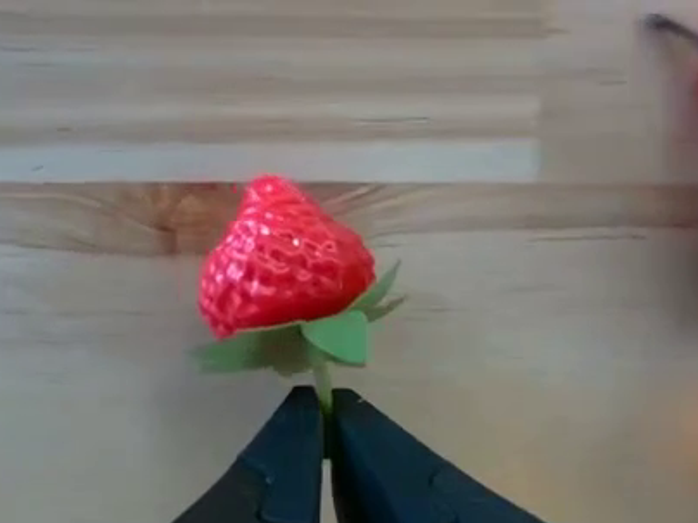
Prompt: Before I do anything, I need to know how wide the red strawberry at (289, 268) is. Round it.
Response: ~2 centimetres

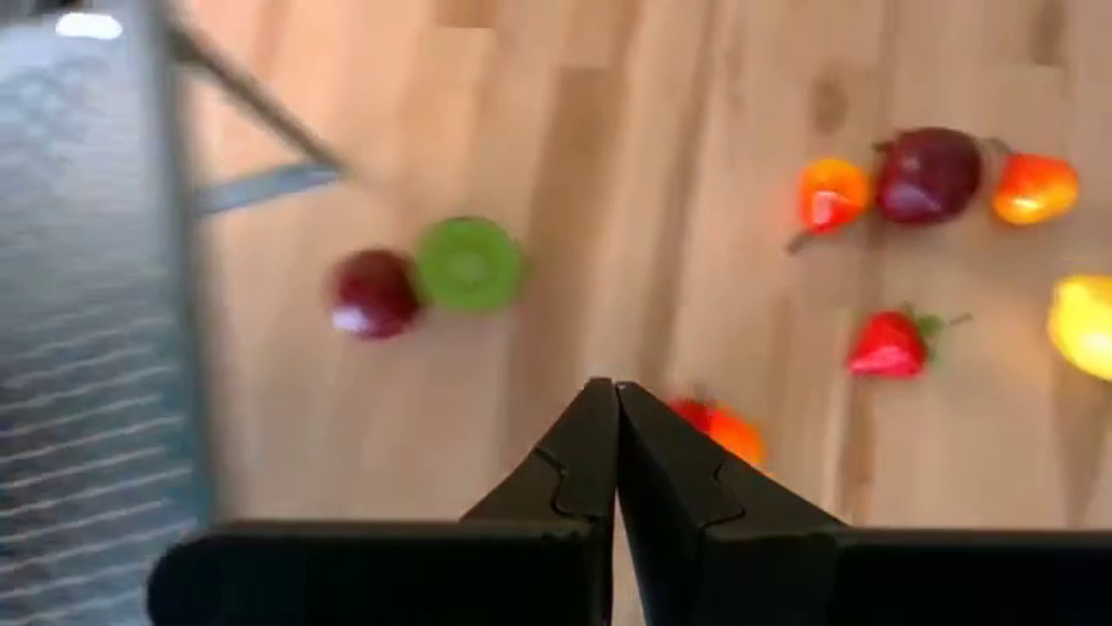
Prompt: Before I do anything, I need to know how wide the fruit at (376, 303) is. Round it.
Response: ~4 centimetres

